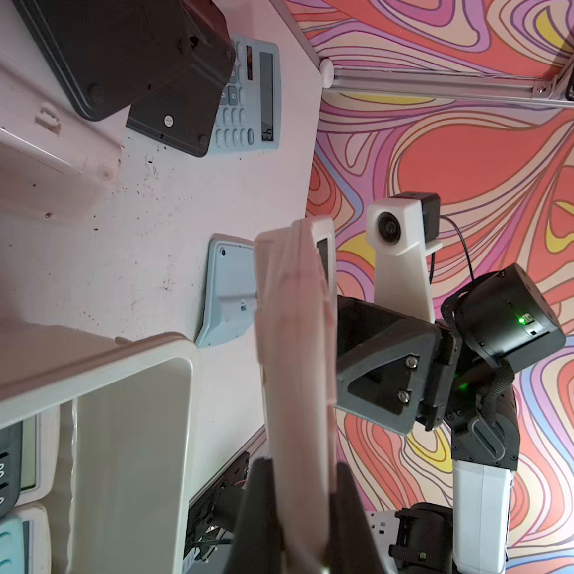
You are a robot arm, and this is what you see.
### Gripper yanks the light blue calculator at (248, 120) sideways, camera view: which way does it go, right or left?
right

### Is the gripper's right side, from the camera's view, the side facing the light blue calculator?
no

